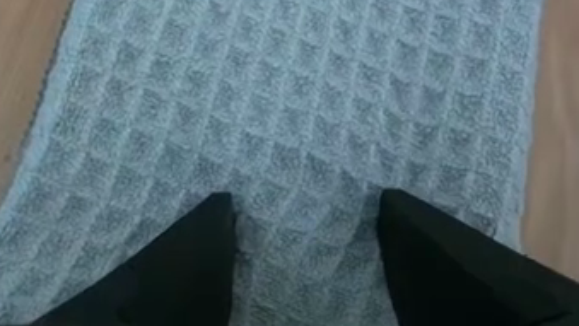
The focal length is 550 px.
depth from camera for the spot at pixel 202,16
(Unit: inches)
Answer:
4.6
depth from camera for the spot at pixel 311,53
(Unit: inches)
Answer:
4.7
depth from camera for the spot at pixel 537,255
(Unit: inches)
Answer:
4.7
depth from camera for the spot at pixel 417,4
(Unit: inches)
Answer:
4.9
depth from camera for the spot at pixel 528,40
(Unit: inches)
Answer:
5.0
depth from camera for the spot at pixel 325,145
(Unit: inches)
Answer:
4.5
